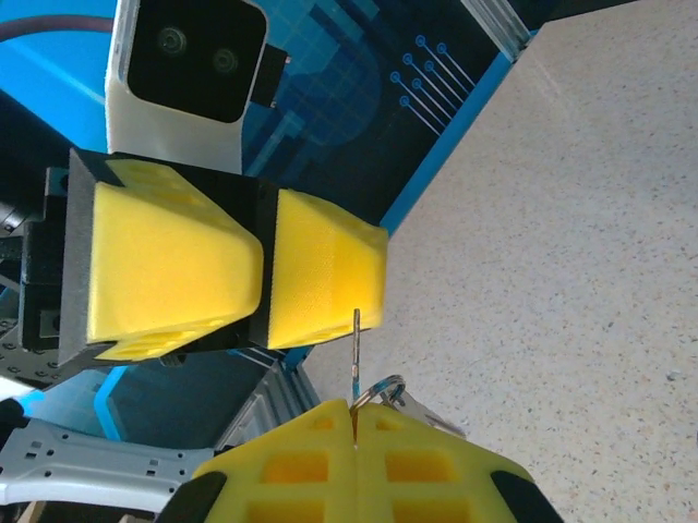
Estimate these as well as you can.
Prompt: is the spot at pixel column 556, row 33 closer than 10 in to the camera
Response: No.

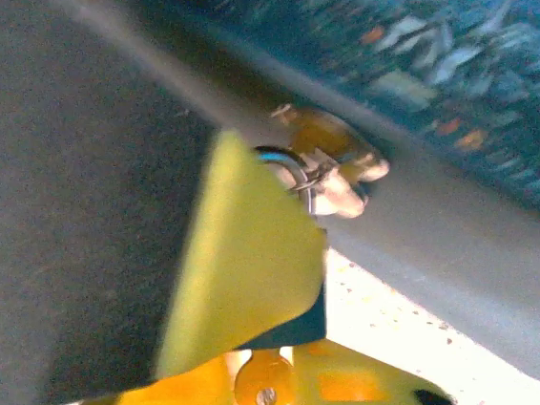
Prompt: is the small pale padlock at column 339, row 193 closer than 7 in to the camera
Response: Yes.

